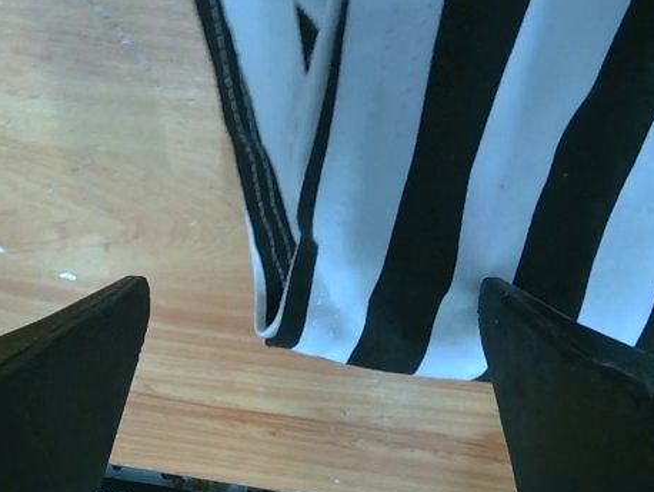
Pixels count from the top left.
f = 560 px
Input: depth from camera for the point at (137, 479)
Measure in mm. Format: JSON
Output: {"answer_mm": 321}
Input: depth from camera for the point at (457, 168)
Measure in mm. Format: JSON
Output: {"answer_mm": 130}
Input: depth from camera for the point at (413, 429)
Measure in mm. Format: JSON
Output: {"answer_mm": 247}
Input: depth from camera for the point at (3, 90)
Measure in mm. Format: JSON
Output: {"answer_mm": 165}
